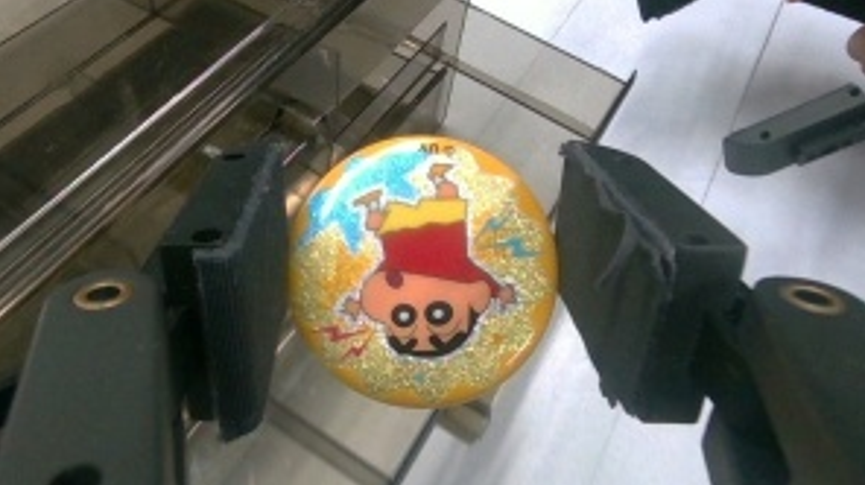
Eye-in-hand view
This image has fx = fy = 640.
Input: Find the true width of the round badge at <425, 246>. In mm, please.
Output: 40 millimeters
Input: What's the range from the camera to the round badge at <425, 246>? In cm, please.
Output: 9.4 centimeters
